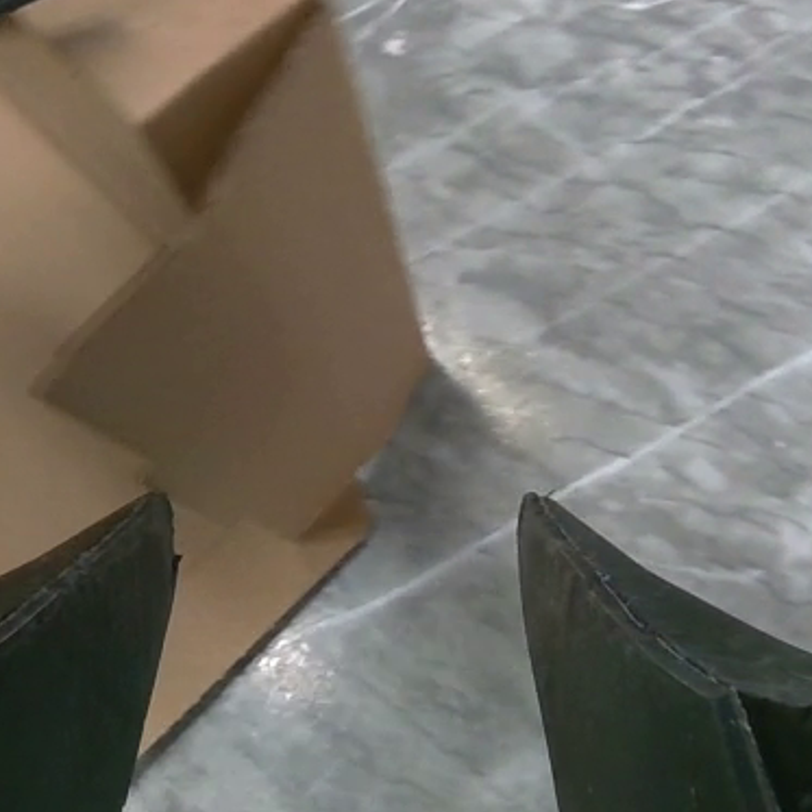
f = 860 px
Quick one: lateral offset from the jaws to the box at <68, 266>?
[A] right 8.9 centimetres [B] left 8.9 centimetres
B
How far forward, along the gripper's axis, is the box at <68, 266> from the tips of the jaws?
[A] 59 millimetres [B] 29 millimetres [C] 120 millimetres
C
